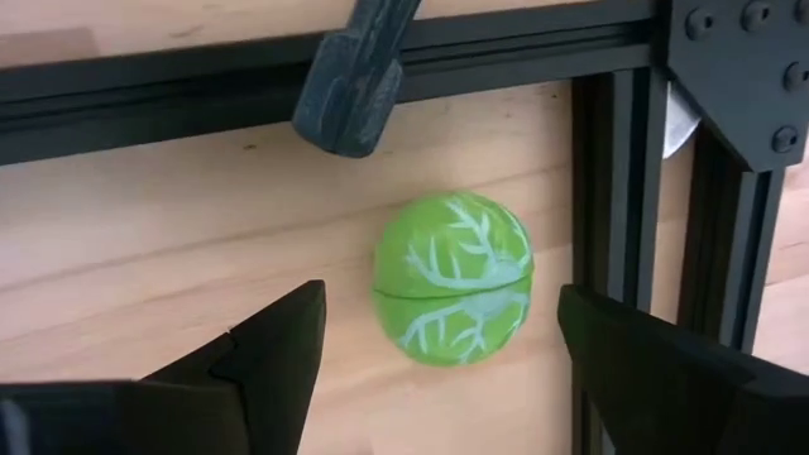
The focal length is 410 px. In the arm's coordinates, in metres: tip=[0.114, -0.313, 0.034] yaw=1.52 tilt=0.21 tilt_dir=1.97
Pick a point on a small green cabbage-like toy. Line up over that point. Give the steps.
Small green cabbage-like toy: pixel (451, 278)
Where the gripper would land: (441, 299)
Gap right in the picture ≈ 0.003 m
Gap up in the picture ≈ 0.006 m
Picture right, in the arm's axes = (cos(yaw), sin(yaw)) = (cos(1.52), sin(1.52)) = (0.051, 0.999)
Picture up, in the arm's axes = (-sin(yaw), cos(yaw)) = (-0.999, 0.051)
Move = gap right × picture right + gap up × picture up = 0.003 × (0.051, 0.999) + 0.006 × (-0.999, 0.051) = (-0.006, 0.003) m
New position = tip + move = (0.114, -0.313) + (-0.006, 0.003) = (0.108, -0.310) m
Distance to move = √((-0.006)² + 0.003²) = 0.007 m
Lined up before the move (within 0.02 m)? 0.007 < 0.02, so yes
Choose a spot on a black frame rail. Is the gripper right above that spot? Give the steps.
Black frame rail: pixel (627, 190)
Where the gripper would land: (441, 299)
Gap right in the picture ≈ 0.078 m
Gap up in the picture ≈ 0.023 m
Picture right, in the arm's axes = (cos(yaw), sin(yaw)) = (cos(1.52), sin(1.52)) = (0.051, 0.999)
Picture up, in the arm's axes = (-sin(yaw), cos(yaw)) = (-0.999, 0.051)
Move = gap right × picture right + gap up × picture up = 0.078 × (0.051, 0.999) + 0.023 × (-0.999, 0.051) = (-0.019, 0.079) m
New position = tip + move = (0.114, -0.313) + (-0.019, 0.079) = (0.095, -0.234) m
Distance to move = √((-0.019)² + 0.079²) = 0.081 m
Lined up (within 0.02 m)? 0.081 ≥ 0.02, so no
